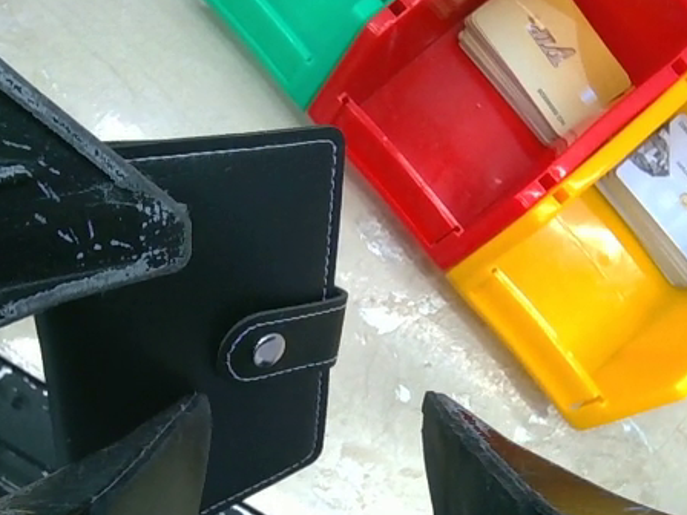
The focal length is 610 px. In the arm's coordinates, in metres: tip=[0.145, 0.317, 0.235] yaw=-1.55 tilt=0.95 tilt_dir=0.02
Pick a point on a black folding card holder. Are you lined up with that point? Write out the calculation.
Black folding card holder: pixel (241, 327)
Spot straight below the gripper: (313, 403)
Gap right in the picture ≈ -0.018 m
Gap up in the picture ≈ 0.020 m
Picture right, in the arm's axes = (cos(yaw), sin(yaw)) = (cos(-1.55), sin(-1.55)) = (0.021, -1.000)
Picture up, in the arm's axes = (-sin(yaw), cos(yaw)) = (1.000, 0.021)
Move = gap right × picture right + gap up × picture up = -0.018 × (0.021, -1.000) + 0.020 × (1.000, 0.021) = (0.020, 0.018) m
New position = tip + move = (0.145, 0.317) + (0.020, 0.018) = (0.165, 0.335) m
Distance to move = √(0.020² + 0.018²) = 0.027 m
Lined up (within 0.02 m)? 0.027 ≥ 0.02, so no
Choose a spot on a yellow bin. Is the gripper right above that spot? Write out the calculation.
Yellow bin: pixel (617, 342)
Spot straight below the gripper: (313, 403)
Gap right in the picture ≈ 0.185 m
Gap up in the picture ≈ 0.029 m
Picture right, in the arm's axes = (cos(yaw), sin(yaw)) = (cos(-1.55), sin(-1.55)) = (0.021, -1.000)
Picture up, in the arm's axes = (-sin(yaw), cos(yaw)) = (1.000, 0.021)
Move = gap right × picture right + gap up × picture up = 0.185 × (0.021, -1.000) + 0.029 × (1.000, 0.021) = (0.033, -0.184) m
New position = tip + move = (0.145, 0.317) + (0.033, -0.184) = (0.178, 0.133) m
Distance to move = √(0.033² + (-0.184)²) = 0.187 m
Lined up (within 0.02 m)? 0.187 ≥ 0.02, so no
